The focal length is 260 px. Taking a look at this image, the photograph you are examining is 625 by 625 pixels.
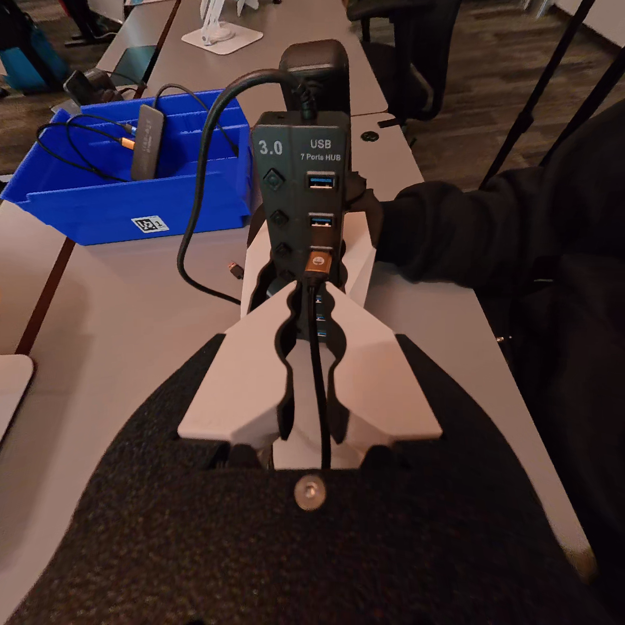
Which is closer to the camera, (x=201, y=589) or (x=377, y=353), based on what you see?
(x=201, y=589)

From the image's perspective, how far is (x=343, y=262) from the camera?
17.1 centimetres

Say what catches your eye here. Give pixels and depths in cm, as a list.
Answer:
- black multi-port USB hub [294, 162]: 13.1 cm
- loose orange plug [235, 269]: 37.1 cm
- dark sleeve [473, 230]: 29.7 cm
- blue bin [111, 209]: 35.6 cm
- slim grey hub [147, 142]: 43.0 cm
- grey table [118, 321]: 35.2 cm

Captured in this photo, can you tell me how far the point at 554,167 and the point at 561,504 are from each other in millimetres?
331

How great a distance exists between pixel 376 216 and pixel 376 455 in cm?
17.5

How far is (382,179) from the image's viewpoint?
45.2 centimetres

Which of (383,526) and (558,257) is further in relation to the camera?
(558,257)

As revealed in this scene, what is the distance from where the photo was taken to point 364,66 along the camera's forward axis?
0.654m

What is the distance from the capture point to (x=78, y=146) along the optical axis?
0.437 m

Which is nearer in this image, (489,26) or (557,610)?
(557,610)

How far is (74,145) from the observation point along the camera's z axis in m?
0.414

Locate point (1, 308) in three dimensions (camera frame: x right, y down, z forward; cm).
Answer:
(-44.4, -0.6, 37.4)

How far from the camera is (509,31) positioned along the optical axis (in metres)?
2.382

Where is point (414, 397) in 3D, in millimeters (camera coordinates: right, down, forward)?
(28, 24, 73)

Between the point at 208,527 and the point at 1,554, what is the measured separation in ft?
1.263

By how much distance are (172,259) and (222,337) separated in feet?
1.190

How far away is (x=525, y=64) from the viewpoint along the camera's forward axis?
207.4cm

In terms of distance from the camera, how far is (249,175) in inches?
16.29
